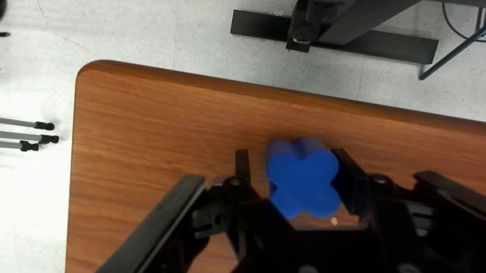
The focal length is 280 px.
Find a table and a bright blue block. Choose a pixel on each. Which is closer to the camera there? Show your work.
Table: pixel (152, 133), depth ≈ 18.9 cm
Bright blue block: pixel (303, 185), depth ≈ 14.9 cm
Compare the depths: 14.9 < 18.9
Answer: bright blue block
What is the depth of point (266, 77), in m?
0.924
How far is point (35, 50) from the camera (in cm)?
98.6
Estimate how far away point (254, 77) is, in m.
0.930
